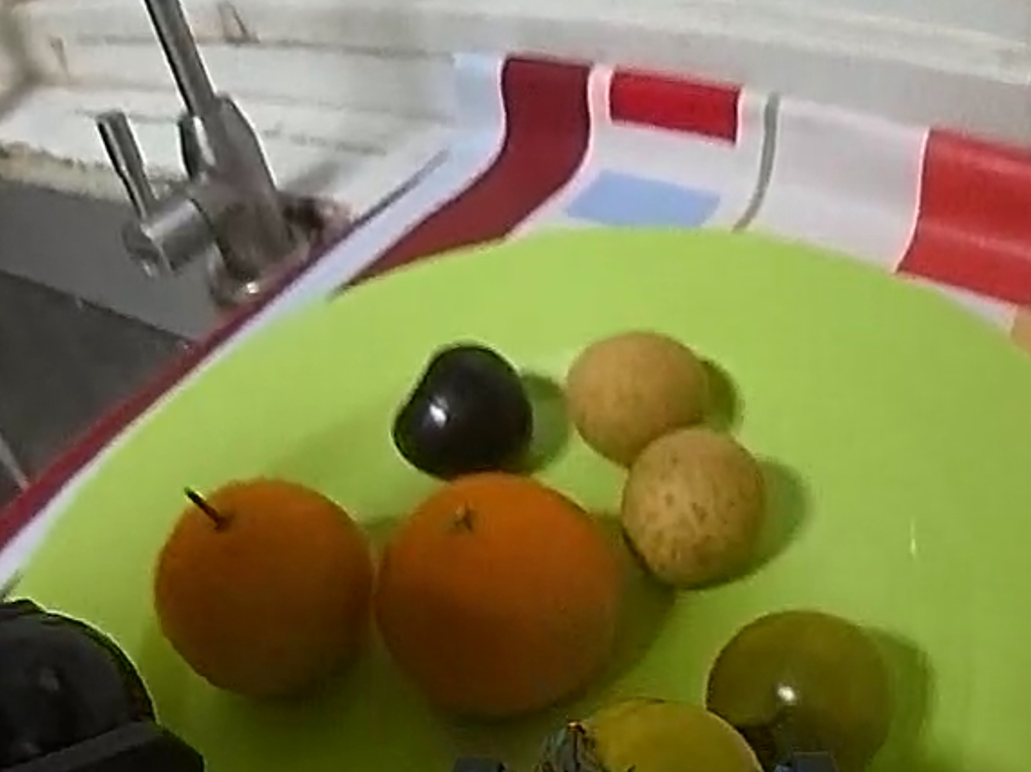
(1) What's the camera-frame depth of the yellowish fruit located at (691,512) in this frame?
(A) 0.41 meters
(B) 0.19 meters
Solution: B
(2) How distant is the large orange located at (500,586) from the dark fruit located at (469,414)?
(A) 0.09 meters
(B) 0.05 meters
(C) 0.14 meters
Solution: B
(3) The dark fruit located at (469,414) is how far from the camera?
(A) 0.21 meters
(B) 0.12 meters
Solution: A
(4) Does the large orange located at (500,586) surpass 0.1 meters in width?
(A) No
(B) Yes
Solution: A
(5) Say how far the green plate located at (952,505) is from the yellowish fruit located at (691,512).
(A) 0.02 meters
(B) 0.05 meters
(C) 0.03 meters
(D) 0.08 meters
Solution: B
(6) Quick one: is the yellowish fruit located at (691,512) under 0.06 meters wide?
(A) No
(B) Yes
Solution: B
